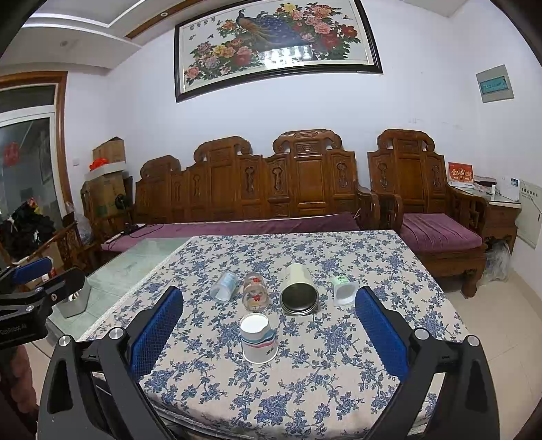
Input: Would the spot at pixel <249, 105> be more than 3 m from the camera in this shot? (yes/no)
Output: No
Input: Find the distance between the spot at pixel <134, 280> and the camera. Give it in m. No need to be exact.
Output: About 0.7 m
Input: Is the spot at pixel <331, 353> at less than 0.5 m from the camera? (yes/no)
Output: Yes
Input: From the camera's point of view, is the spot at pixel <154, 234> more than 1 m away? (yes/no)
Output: Yes
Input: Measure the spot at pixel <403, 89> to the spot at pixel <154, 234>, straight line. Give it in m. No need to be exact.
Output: About 2.4 m
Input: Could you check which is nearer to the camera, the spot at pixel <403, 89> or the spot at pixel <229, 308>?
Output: The spot at pixel <229, 308>
